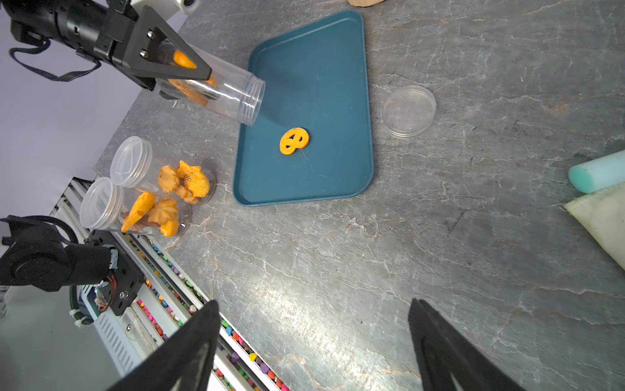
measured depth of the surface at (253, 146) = 37 cm
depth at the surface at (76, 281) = 36 cm
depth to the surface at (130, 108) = 57 cm
